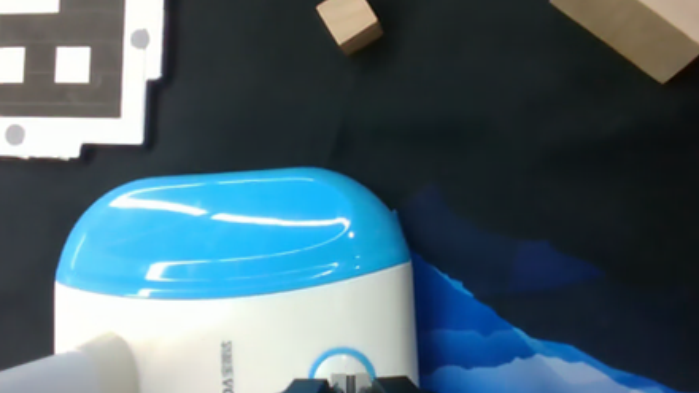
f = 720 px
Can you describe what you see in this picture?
A white appliance with a glossy blue top sits on a dark surface, with two wooden blocks, part of a black-and-white marker board and a patch of blue wavy pattern around it, and gripper tips at the bottom edge.
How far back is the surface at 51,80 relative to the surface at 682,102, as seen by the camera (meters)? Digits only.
0.050
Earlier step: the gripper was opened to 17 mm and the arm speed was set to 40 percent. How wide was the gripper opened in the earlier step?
17 mm
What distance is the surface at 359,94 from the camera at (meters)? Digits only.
0.322
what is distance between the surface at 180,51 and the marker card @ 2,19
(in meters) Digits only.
0.092
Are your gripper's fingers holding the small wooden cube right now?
No, the small wooden cube is resting on the dark surface, away from the gripper.
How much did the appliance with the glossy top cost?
I can't tell its price from the photo.
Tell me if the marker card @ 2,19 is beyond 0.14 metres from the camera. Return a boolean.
true
